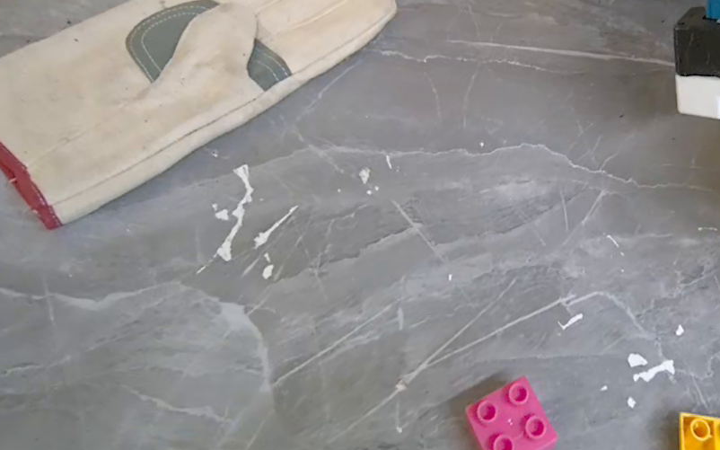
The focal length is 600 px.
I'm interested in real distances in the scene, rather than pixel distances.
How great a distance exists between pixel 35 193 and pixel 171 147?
64 millimetres

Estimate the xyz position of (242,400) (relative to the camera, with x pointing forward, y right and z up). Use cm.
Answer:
(31.4, -4.8, -7.5)

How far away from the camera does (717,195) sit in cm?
33.1

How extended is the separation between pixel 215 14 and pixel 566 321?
0.981ft

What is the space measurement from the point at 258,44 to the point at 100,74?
3.59 inches

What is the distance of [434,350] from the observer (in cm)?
31.0

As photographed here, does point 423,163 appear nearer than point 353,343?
No

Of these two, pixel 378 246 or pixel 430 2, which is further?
pixel 430 2

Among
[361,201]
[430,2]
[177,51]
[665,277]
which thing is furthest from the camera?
[430,2]

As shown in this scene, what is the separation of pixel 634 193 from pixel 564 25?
0.511ft

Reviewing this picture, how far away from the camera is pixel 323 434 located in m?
0.30

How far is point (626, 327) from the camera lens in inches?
11.71

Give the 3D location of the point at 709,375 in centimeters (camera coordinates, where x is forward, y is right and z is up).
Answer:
(27.7, 17.6, -7.4)

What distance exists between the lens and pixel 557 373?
293 mm

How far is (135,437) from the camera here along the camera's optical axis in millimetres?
314

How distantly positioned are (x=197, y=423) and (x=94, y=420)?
0.141 ft

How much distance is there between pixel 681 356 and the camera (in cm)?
28.4

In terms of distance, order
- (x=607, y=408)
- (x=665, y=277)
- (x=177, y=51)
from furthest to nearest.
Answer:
(x=177, y=51), (x=665, y=277), (x=607, y=408)

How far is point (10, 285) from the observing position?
0.37 m

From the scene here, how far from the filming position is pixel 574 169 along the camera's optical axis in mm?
357

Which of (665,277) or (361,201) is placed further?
(361,201)

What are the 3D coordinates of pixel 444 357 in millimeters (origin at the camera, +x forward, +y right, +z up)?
(308, 44, -62)

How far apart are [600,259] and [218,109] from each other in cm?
24.1
